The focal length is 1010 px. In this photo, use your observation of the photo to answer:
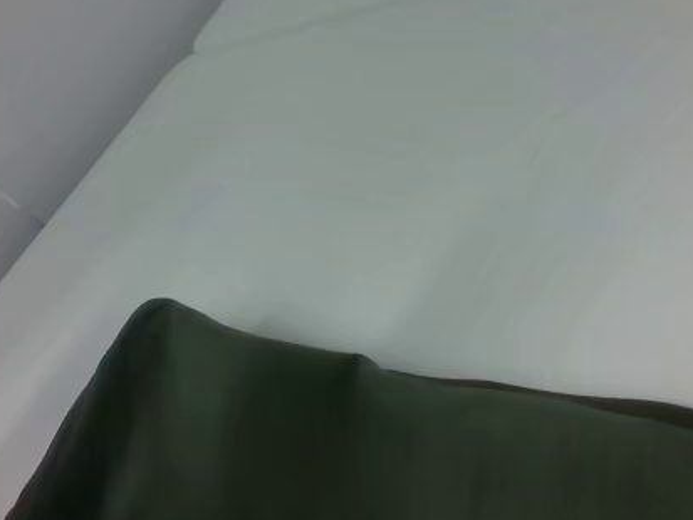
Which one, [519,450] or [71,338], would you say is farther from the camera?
[71,338]

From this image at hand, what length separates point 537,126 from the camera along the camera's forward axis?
0.457 meters

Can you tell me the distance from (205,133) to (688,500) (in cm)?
52.6

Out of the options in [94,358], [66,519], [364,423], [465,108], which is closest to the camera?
[364,423]

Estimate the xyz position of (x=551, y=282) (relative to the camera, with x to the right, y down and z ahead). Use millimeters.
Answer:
(77, 8, 387)

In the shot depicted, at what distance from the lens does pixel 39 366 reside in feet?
2.196

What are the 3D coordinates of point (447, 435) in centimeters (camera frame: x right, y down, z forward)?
(3.4, 5.9, 34.9)

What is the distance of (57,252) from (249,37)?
0.753 ft

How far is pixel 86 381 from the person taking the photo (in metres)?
0.605

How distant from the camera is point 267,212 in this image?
587 millimetres

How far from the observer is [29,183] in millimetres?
906

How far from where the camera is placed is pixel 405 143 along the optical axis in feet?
1.735

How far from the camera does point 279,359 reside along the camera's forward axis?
44.9cm

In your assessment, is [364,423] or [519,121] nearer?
[364,423]

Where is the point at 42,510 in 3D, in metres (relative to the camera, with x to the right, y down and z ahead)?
(-0.132, 0.108, 0.445)

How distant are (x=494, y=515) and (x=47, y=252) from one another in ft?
1.880

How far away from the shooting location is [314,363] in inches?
16.90

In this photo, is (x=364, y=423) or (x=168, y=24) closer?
(x=364, y=423)

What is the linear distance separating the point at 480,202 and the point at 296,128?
216mm

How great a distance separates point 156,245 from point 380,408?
32.5 centimetres

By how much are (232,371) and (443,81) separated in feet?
0.645

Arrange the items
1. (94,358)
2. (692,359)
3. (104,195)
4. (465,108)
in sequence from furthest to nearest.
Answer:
1. (104,195)
2. (94,358)
3. (465,108)
4. (692,359)

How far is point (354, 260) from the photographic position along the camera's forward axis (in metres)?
0.489
